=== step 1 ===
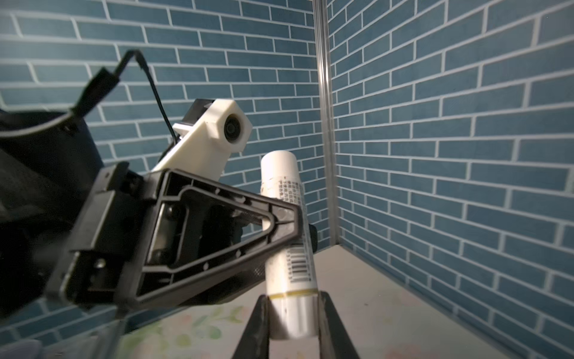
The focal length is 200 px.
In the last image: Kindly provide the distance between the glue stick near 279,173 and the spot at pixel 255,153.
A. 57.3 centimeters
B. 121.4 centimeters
A
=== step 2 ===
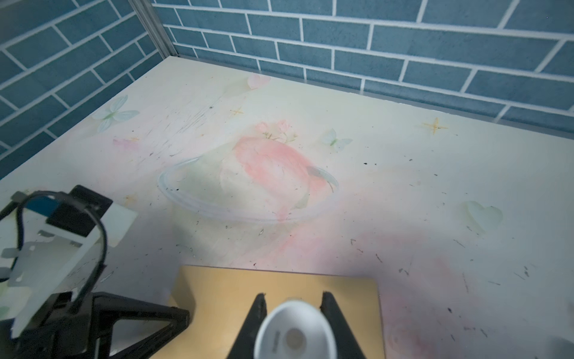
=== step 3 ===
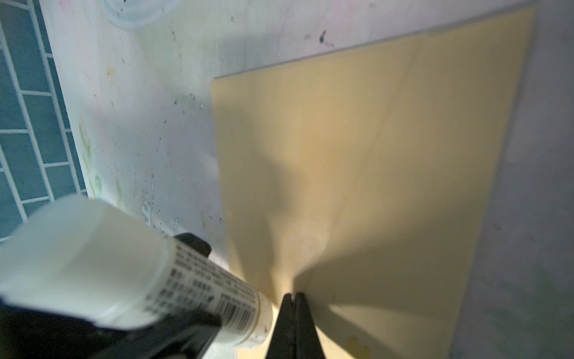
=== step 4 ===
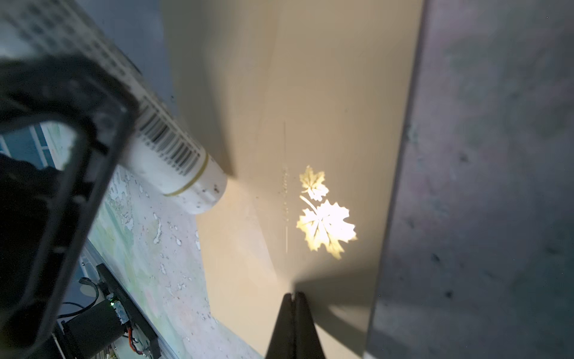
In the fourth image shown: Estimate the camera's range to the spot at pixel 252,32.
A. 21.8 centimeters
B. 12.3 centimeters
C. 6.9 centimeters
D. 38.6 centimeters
C
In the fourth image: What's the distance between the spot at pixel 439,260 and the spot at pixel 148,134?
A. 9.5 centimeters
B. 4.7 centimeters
A
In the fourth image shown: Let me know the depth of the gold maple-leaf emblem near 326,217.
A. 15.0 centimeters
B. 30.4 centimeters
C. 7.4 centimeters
C
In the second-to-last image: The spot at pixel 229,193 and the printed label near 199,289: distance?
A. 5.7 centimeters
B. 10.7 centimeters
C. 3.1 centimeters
A
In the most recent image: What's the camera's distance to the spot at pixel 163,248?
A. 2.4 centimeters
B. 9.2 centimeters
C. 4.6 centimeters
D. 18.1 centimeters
D
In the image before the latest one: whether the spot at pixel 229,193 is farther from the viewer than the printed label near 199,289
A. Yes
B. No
A
